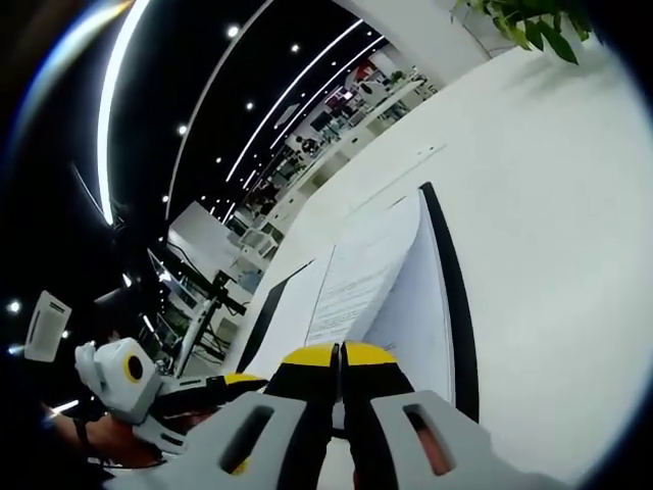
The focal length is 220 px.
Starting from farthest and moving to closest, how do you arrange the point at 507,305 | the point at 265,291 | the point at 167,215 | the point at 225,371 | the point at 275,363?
the point at 167,215
the point at 265,291
the point at 225,371
the point at 275,363
the point at 507,305

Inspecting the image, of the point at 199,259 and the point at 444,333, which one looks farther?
the point at 199,259

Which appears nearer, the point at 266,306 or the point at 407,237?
the point at 407,237

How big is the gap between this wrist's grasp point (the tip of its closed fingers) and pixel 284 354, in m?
0.204

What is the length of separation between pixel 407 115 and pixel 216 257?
4.310 metres

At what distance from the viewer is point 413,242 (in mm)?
230

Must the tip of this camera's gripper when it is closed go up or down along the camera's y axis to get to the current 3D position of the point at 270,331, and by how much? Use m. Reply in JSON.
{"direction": "down", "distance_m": 0.100}

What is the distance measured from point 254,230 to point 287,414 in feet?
11.313

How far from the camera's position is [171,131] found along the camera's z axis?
7.061 feet

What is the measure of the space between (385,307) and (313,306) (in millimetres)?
145

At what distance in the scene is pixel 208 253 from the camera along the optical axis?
393.9 centimetres

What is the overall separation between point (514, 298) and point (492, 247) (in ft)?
0.181

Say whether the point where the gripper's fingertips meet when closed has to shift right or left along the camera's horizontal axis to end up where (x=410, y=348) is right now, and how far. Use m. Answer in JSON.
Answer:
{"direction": "right", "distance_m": 0.054}

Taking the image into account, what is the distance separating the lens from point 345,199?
0.589 metres

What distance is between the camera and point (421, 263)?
0.651 ft

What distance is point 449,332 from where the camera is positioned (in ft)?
0.427

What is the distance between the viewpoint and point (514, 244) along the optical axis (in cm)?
13.0

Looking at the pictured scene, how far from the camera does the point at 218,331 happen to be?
165.5cm

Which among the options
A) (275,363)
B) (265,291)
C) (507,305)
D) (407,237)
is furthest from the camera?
(265,291)

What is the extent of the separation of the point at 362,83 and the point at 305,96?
7.508 ft

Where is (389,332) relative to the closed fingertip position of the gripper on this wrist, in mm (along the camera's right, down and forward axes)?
(44, 10, 49)

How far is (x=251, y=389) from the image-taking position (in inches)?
7.33

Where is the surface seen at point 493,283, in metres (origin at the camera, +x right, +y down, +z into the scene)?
(0.121, 0.026, 0.131)

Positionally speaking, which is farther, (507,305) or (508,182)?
(508,182)

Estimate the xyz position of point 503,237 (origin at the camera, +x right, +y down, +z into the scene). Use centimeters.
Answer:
(14.5, -1.1, 14.4)

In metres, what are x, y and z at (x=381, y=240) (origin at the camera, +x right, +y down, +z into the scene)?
(0.063, -0.013, 0.288)

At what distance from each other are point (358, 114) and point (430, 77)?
5.989ft
